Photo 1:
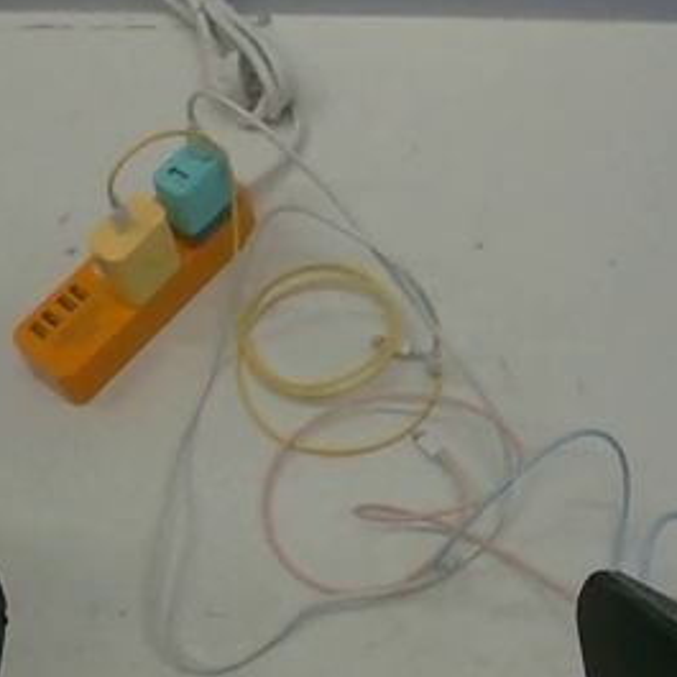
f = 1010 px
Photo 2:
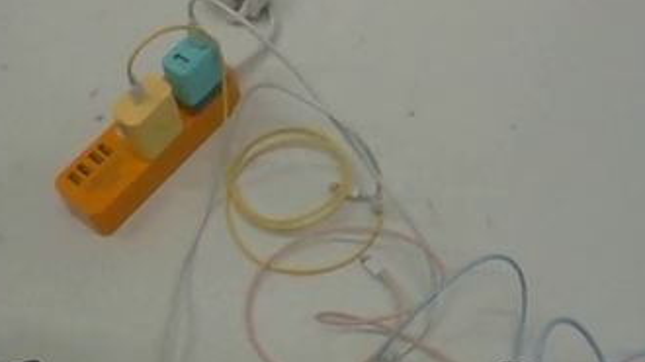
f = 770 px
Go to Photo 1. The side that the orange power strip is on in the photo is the left.
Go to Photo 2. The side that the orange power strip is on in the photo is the left.
